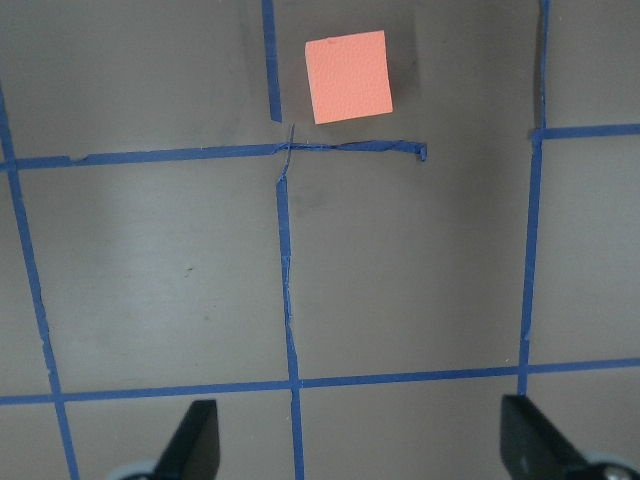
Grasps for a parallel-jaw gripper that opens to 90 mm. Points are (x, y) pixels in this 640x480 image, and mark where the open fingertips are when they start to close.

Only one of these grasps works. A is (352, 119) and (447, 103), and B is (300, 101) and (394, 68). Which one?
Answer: B

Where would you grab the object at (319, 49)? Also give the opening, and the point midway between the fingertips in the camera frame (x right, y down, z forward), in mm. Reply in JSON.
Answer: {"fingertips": [[298, 89], [395, 73]], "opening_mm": 80, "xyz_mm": [21, -131, 378]}

